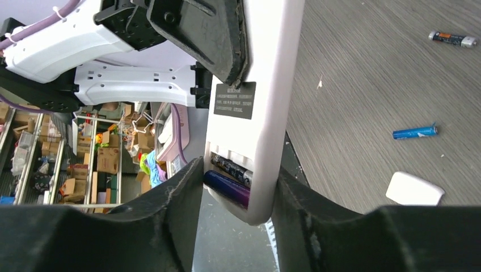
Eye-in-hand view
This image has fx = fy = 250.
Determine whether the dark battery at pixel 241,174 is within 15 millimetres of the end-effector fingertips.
nope

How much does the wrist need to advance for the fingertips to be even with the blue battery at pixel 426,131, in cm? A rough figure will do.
Roughly 9 centimetres.

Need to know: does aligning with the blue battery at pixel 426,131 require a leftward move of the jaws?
nope

